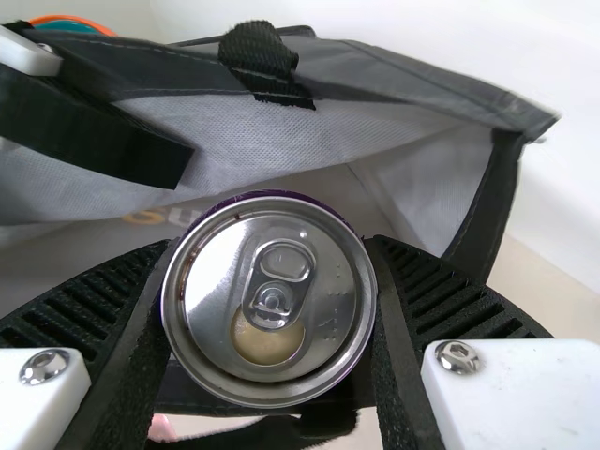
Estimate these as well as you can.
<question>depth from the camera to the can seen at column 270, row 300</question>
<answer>0.092 m.</answer>
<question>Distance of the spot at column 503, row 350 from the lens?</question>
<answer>0.064 m.</answer>
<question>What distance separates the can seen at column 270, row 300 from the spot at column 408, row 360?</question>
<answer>0.036 m.</answer>
